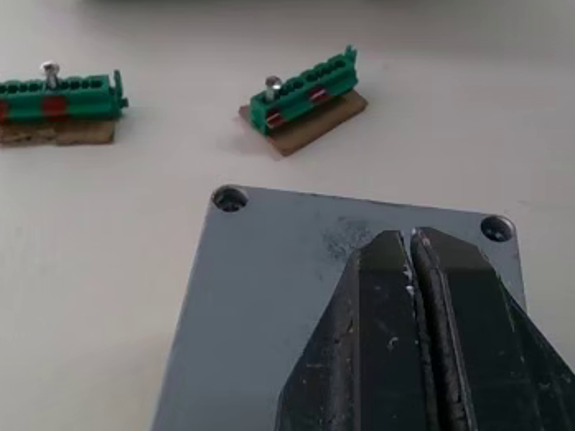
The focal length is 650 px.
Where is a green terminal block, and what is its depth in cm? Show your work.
Pixel: (285, 101)
Opposite edges: (251, 115), (354, 64)
Size in pixels = sqrt((354 - 251)**2 + (115 - 64)**2) = 115 px
True size ~ 4.4 cm
Distance from the camera = focal length * true size / size in pixels = 650 * 4.4 / 115 = 24.9 cm
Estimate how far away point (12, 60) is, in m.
0.258
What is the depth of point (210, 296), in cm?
13.4
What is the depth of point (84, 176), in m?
0.222
